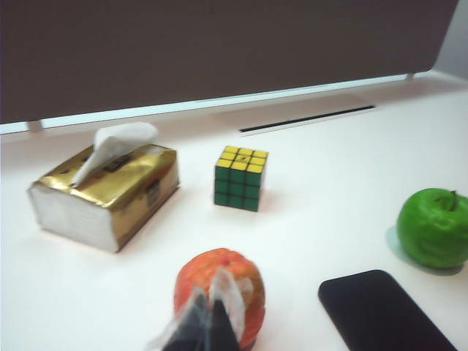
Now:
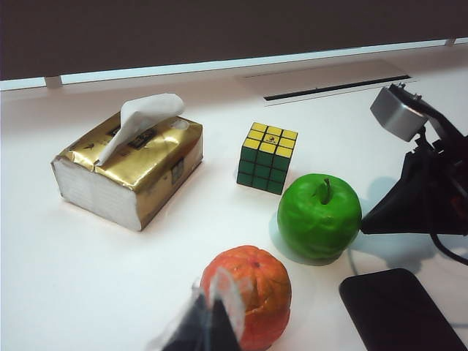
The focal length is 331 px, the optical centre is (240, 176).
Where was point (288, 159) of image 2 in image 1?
[259, 174]
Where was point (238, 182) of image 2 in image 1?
[215, 203]
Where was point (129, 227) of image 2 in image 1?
[105, 248]
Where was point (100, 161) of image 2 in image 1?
[75, 183]
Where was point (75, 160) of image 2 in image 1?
[51, 185]
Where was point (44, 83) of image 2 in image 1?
[26, 128]
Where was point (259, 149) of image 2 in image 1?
[231, 167]
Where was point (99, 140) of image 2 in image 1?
[74, 166]
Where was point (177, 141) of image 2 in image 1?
[152, 165]
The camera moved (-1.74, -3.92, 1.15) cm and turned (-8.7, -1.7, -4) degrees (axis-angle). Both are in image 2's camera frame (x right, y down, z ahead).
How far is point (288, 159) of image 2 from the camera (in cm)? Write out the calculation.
Match in image 1: (259, 174)
Lens distortion: small
Corrected for the turn = (259, 174) rotated by (8.7, 1.7, 4) degrees = (271, 125)
Disparity in y = 125 - 159 = -34 px
Pixels from centre = 125 - 176 = -51 px
Depth = (focal length * move down - pixels from centre * move ahead) / disparity = (331 * (-3.92) - (-51) * 1.15) / (-34) = (-1297.52 - (-58.65)) / (-34) = -1238.87 / (-34) = 36.4 cm
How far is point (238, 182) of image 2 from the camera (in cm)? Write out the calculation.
Match in image 1: (215, 203)
Lens distortion: small
Corrected for the turn = (215, 203) rotated by (8.7, 1.7, 4) degrees = (225, 151)
Disparity in y = 151 - 182 = -31 px
Pixels from centre = 151 - 176 = -25 px
Depth = (focal length * move down - pixels from centre * move ahead) / disparity = (331 * (-3.92) - (-25) * 1.15) / (-31) = (-1297.52 - (-28.75)) / (-31) = -1268.77 / (-31) = 40.9 cm
